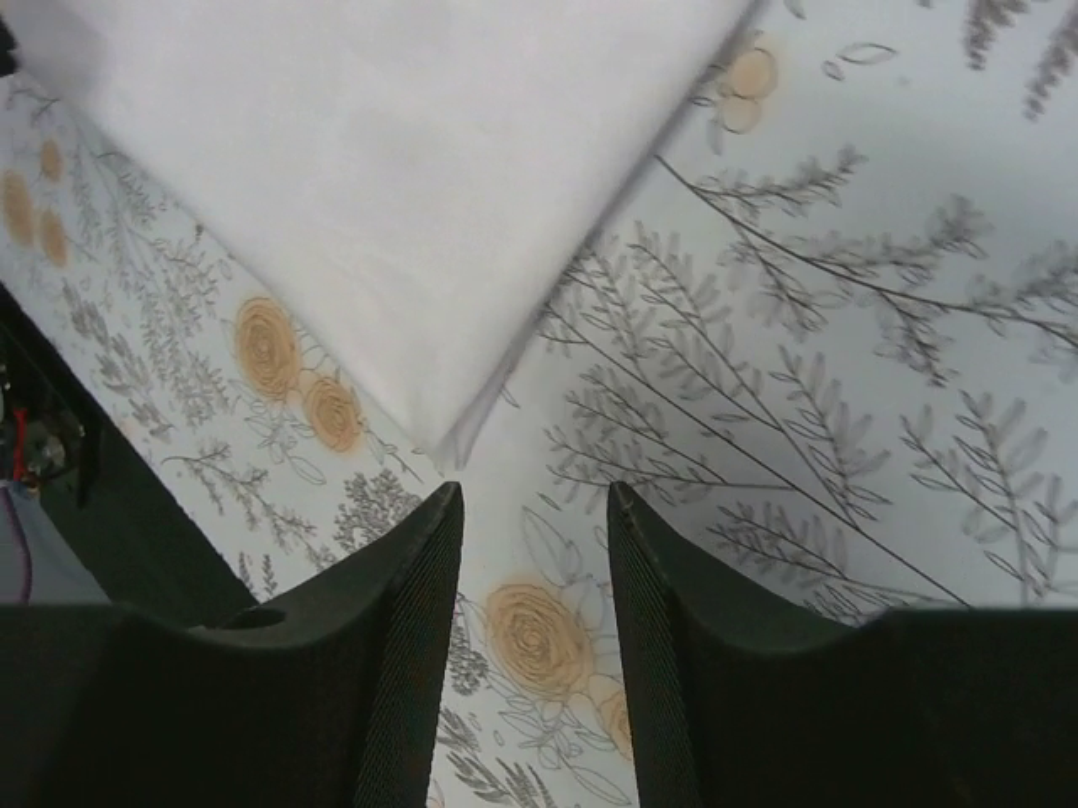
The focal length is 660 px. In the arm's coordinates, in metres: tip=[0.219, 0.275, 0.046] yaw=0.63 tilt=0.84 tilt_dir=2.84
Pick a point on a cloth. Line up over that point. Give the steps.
Cloth: pixel (406, 160)
Where the gripper would land: (604, 459)
Gap right in the picture ~ -0.060 m
Gap up in the picture ~ 0.079 m
Picture right, in the arm's axes = (cos(yaw), sin(yaw)) = (cos(0.63), sin(0.63)) = (0.808, 0.589)
Picture up, in the arm's axes = (-sin(yaw), cos(yaw)) = (-0.589, 0.808)
Move = gap right * picture right + gap up * picture up = -0.060 * (0.808, 0.589) + 0.079 * (-0.589, 0.808) = (-0.095, 0.028) m
New position = tip + move = (0.219, 0.275) + (-0.095, 0.028) = (0.124, 0.303) m
Distance to move = sqrt((-0.095)**2 + 0.028**2) = 0.099 m
Lined up to begin with (within 0.02 m)? 0.099 >= 0.02, so no
